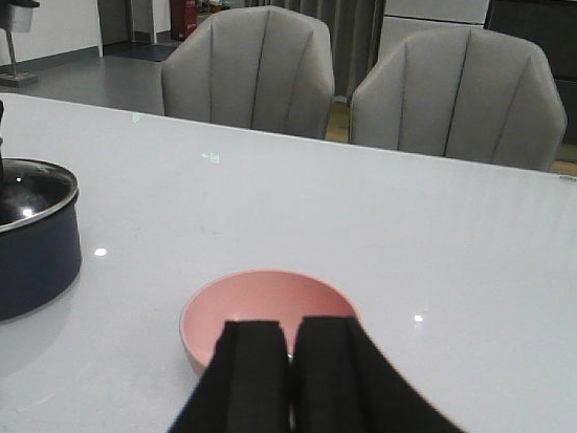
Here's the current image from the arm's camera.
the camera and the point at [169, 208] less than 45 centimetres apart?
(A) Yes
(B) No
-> (B)
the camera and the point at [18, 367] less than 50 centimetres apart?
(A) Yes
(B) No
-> (A)
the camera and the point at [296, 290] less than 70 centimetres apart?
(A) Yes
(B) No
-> (A)
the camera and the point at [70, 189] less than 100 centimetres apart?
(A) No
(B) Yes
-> (B)
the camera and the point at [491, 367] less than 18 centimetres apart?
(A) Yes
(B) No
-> (B)
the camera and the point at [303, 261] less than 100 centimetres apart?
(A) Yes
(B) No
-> (A)
